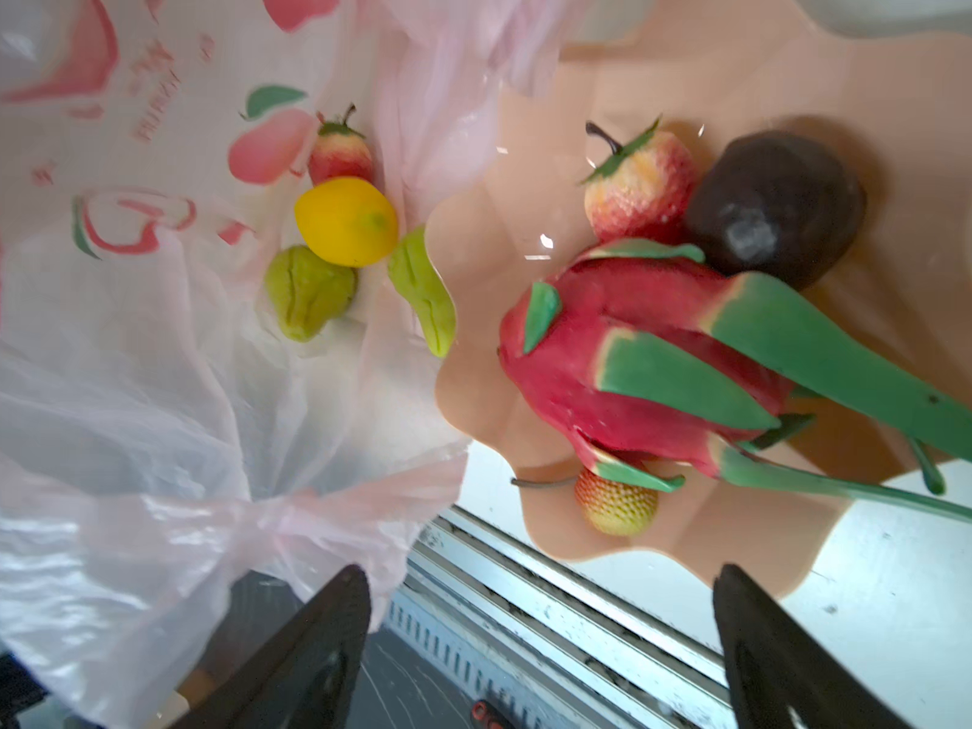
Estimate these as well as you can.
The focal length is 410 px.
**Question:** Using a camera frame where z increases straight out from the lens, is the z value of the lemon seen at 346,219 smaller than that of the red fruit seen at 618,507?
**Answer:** No

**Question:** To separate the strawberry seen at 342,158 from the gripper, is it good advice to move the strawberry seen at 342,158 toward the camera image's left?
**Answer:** Yes

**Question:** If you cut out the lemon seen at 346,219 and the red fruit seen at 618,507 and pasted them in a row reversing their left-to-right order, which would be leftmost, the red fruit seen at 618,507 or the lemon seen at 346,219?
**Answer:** The red fruit

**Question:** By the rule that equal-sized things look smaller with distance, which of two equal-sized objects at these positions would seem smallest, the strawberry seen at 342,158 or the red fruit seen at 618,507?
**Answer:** The strawberry

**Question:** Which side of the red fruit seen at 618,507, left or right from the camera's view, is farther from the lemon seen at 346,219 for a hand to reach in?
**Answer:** Right

